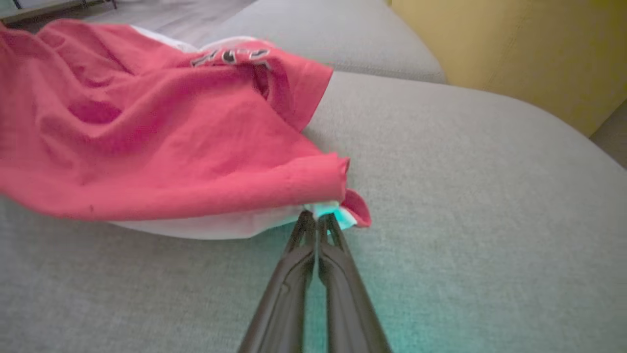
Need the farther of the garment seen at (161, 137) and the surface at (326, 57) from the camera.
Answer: surface at (326, 57)
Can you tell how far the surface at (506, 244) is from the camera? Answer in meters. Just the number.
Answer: 0.143
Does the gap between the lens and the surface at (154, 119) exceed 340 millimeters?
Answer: No
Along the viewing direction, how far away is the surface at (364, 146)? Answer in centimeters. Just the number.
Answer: 19.4
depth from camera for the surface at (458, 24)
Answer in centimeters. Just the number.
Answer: 51.4
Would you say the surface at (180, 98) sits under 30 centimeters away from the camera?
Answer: Yes
